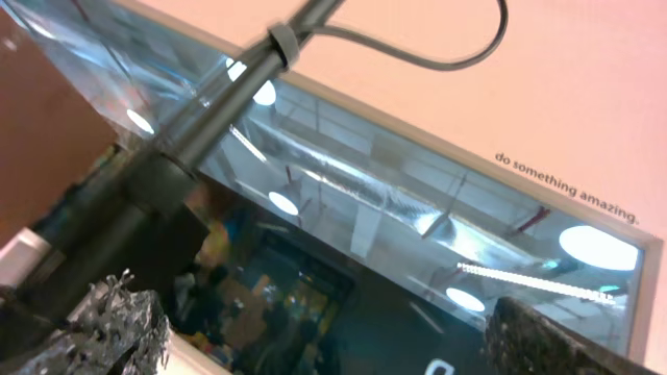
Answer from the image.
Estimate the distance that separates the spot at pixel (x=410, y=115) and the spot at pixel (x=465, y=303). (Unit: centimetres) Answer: 331 cm
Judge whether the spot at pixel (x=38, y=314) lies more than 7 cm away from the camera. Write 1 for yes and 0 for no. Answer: 1
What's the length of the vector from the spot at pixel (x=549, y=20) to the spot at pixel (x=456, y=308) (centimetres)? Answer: 343 cm
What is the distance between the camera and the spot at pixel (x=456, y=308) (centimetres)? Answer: 394 cm
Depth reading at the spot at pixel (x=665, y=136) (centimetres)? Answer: 112 cm
